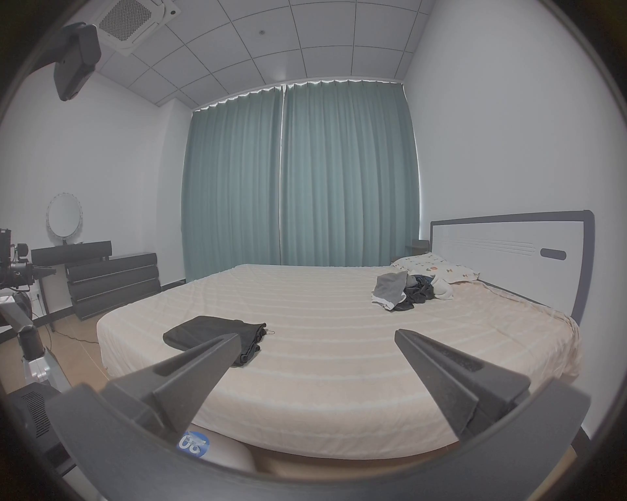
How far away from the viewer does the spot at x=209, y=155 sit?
Approx. 6.7 feet
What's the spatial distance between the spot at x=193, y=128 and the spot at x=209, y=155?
Approx. 2.5 feet
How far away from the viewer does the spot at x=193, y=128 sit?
Approx. 6.7 feet
